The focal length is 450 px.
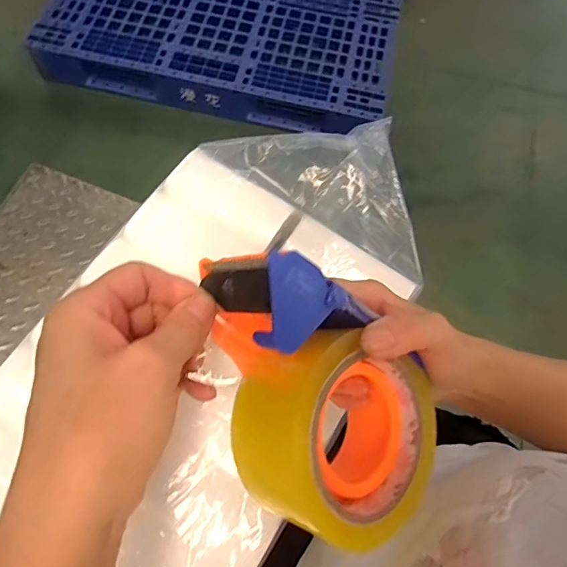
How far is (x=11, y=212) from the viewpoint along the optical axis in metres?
0.910

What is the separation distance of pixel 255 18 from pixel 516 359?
173.4 centimetres

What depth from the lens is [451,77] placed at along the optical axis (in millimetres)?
1851

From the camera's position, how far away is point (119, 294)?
18.7 cm

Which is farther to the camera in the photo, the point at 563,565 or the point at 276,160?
the point at 276,160

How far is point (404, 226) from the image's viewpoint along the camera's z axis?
1.511 feet

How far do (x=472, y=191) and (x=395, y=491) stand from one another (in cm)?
178.5

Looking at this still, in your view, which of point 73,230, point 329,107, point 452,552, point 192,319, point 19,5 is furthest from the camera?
point 19,5

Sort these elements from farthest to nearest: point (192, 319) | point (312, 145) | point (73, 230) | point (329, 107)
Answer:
point (329, 107)
point (73, 230)
point (312, 145)
point (192, 319)

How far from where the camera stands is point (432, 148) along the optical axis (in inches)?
70.63

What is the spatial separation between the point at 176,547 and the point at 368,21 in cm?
188.0

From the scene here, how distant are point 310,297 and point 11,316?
2.750 ft

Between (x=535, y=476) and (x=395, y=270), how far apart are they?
0.776 feet

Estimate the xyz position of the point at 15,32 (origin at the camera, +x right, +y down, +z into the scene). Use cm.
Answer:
(-107.5, -100.6, 172.1)

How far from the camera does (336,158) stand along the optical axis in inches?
18.18

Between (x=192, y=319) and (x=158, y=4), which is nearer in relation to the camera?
(x=192, y=319)

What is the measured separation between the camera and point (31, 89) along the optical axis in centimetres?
157.4

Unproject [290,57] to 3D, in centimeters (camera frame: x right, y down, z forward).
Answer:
(2.2, -82.0, 161.4)

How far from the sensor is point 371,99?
61.91 inches

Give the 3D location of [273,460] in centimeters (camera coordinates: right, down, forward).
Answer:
(-0.6, 8.9, 22.5)

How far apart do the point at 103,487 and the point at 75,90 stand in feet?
5.852

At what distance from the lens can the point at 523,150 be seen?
1.704 meters
